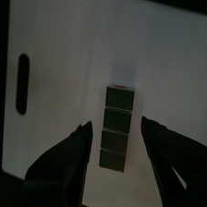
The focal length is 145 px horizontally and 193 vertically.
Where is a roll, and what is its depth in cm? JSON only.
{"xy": [116, 126], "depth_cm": 19.8}
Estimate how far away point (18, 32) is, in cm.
22.0
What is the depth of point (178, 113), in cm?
20.4
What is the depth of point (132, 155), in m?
0.22
